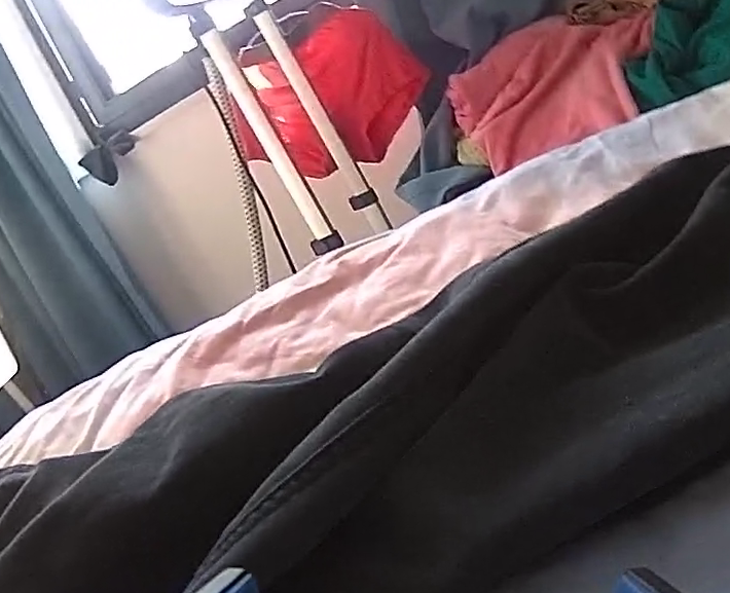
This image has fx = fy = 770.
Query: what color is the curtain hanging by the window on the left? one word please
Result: blue
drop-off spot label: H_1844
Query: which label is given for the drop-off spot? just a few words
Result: it's H_1844
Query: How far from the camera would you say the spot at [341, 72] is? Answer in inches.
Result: 47.9
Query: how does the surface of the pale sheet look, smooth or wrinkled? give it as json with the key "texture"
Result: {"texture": "wrinkled"}
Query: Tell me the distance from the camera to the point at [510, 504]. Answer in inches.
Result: 9.9
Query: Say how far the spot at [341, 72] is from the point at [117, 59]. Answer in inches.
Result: 32.7
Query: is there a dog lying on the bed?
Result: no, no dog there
